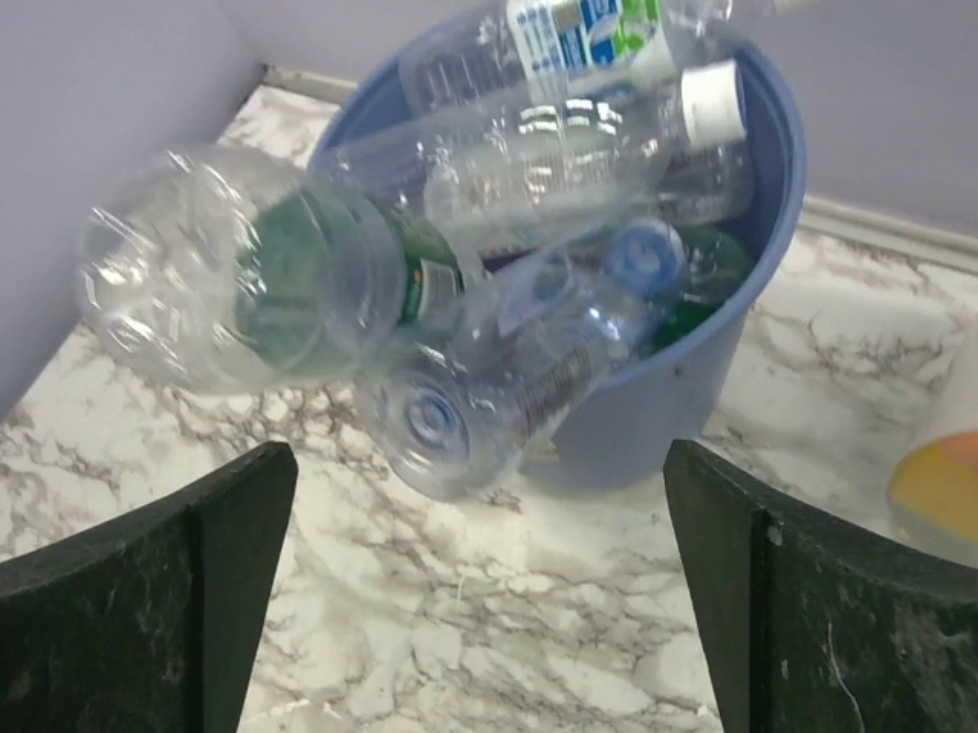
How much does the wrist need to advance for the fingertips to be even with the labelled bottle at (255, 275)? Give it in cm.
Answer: about 3.2 cm
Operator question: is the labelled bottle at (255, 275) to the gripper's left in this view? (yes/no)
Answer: yes
